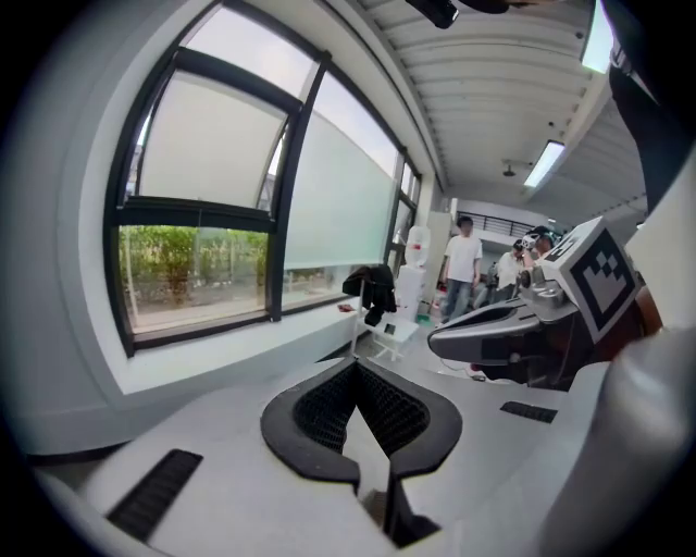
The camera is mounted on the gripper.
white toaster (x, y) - No white toaster in view.
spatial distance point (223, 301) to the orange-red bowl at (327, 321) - Not in the image.
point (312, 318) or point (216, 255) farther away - Point (312, 318).
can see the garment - Y.
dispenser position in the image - (415, 273)
